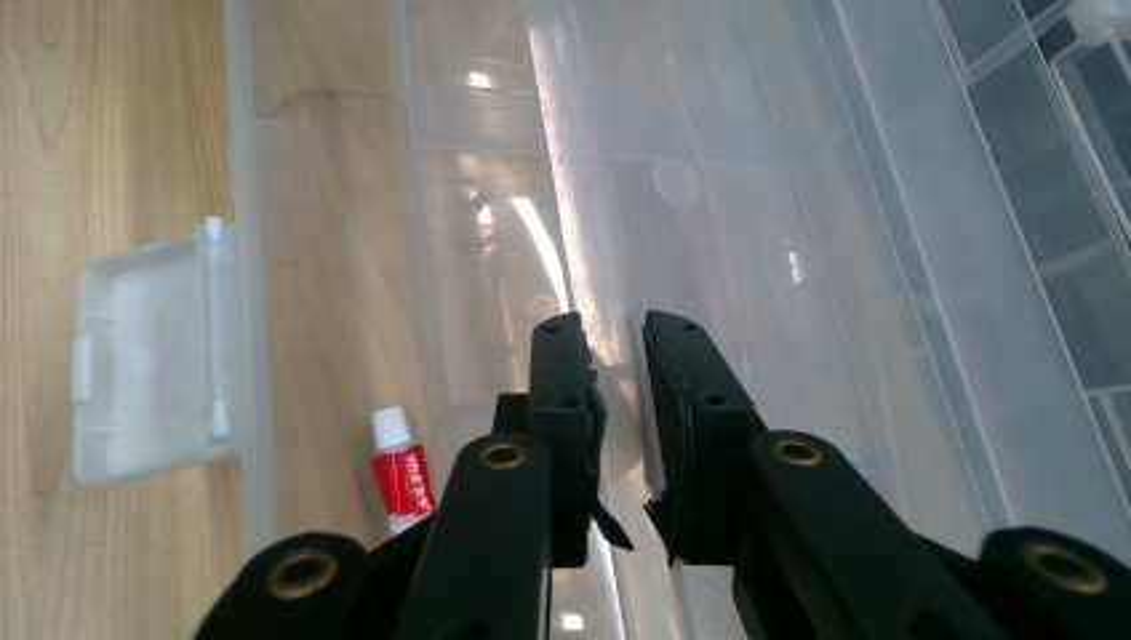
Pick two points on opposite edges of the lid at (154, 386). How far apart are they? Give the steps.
Physical size ≈ 6.8 cm
Endpoints: (154, 244), (154, 470)
Size in pixels = 470 - 244 = 226 px
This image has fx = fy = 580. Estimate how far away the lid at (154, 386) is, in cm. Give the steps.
Distance = focal length × physical size / size in pixels = 580 × 6.8 / 226 = 17.5 cm
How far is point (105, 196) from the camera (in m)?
0.241
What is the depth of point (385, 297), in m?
0.272
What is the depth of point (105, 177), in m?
0.243
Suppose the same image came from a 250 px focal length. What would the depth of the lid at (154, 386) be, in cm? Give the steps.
Distance = focal length × physical size / size in pixels = 250 × 6.8 / 226 = 7.5 cm
